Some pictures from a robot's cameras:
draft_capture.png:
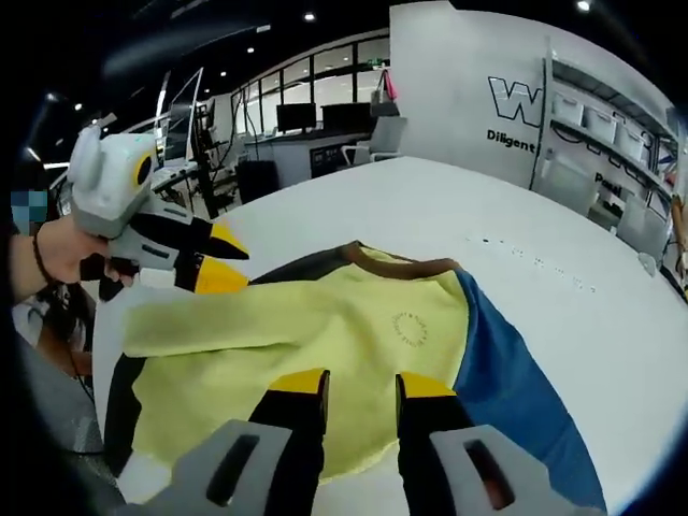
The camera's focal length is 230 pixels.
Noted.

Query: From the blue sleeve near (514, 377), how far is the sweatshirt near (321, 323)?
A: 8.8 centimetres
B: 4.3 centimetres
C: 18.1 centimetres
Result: C: 18.1 centimetres
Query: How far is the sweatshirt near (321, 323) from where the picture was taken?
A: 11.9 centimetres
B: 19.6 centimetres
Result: B: 19.6 centimetres
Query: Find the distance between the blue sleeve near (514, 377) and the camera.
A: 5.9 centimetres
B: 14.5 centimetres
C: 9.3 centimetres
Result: B: 14.5 centimetres
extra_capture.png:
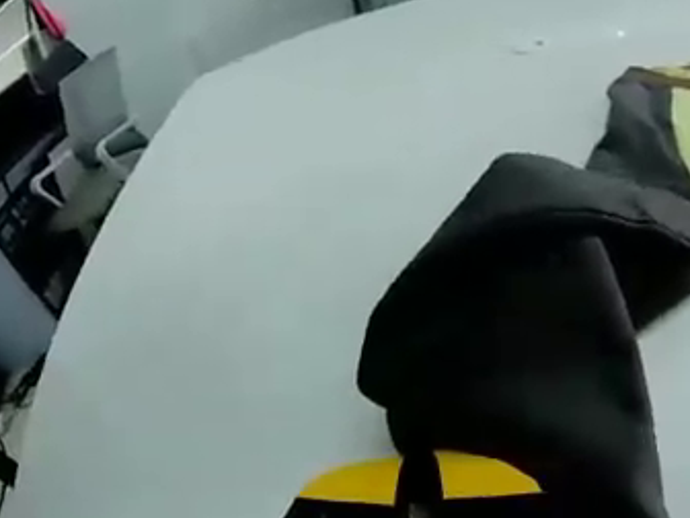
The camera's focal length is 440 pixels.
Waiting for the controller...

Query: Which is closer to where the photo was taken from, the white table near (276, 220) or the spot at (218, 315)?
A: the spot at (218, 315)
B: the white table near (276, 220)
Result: A: the spot at (218, 315)
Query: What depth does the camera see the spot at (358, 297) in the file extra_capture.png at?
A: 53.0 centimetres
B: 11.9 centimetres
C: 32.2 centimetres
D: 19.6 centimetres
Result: D: 19.6 centimetres
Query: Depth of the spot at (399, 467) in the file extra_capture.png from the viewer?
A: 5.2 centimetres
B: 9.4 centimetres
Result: B: 9.4 centimetres
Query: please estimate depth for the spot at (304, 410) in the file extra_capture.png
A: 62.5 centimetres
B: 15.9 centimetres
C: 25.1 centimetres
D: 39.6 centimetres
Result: B: 15.9 centimetres
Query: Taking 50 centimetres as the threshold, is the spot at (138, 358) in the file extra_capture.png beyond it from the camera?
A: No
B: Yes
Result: A: No
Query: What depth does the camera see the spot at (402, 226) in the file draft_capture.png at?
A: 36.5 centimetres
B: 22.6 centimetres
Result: A: 36.5 centimetres
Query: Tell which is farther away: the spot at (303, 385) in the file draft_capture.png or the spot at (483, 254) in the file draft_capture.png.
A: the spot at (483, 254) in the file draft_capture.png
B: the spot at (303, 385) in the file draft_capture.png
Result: A: the spot at (483, 254) in the file draft_capture.png
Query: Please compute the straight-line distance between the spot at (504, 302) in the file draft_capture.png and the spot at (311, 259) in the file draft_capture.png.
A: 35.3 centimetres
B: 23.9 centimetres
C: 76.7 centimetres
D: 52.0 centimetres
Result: B: 23.9 centimetres
